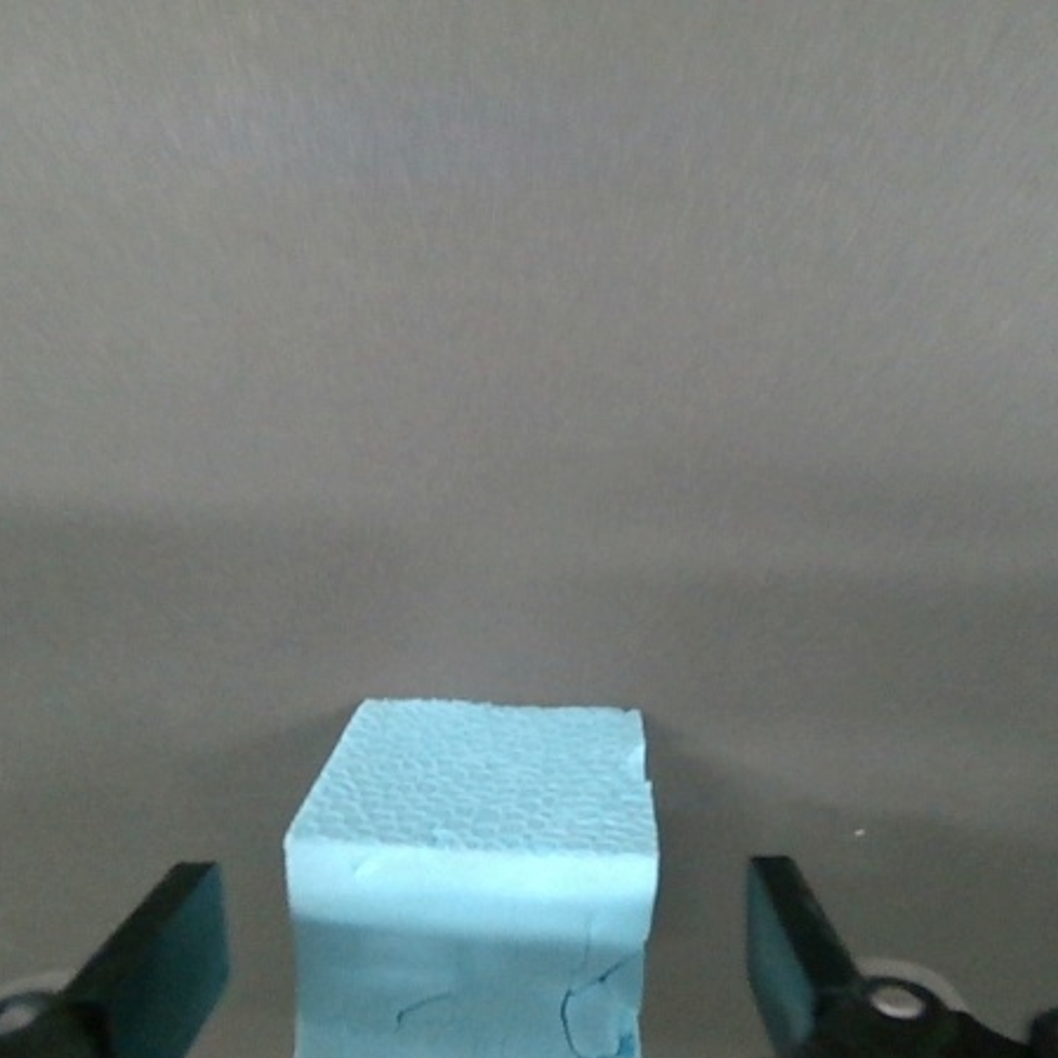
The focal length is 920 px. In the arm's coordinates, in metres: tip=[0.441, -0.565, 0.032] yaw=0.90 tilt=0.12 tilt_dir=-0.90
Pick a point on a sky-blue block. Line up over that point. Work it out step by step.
Sky-blue block: at (474, 847)
Going straight down, the gripper lands at: (489, 920)
Gap right in the picture ≈ 0.001 m
Gap up in the picture ≈ 0.026 m
Picture right, in the arm's axes = (cos(yaw), sin(yaw)) = (cos(0.90), sin(0.90)) = (0.622, 0.783)
Picture up, in the arm's axes = (-sin(yaw), cos(yaw)) = (-0.783, 0.622)
Move = gap right × picture right + gap up × picture up = 0.001 × (0.622, 0.783) + 0.026 × (-0.783, 0.622) = (-0.020, 0.017) m
Goal = tip + move = (0.441, -0.565) + (-0.020, 0.017) = (0.421, -0.548) m
Distance to move = √((-0.020)² + 0.017²) = 0.026 m
Lined up before the move (within 0.02 m)? 0.026 ≥ 0.02, so no
